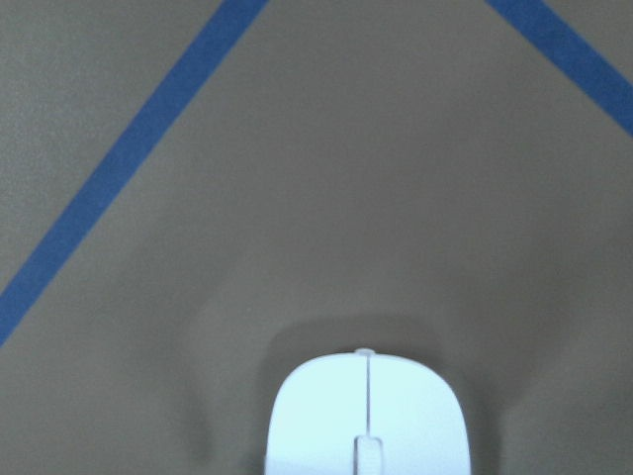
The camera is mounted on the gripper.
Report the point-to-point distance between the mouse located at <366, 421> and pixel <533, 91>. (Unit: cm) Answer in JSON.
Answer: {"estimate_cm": 11.2}
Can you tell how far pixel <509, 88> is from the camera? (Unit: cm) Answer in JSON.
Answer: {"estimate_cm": 14.0}
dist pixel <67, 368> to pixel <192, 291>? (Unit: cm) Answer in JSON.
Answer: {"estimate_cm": 5.4}
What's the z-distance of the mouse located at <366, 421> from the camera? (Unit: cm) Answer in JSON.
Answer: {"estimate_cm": 13.7}
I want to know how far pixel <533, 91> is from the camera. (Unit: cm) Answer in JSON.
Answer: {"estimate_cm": 14.0}
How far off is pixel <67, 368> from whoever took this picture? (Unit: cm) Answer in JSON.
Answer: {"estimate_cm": 16.2}
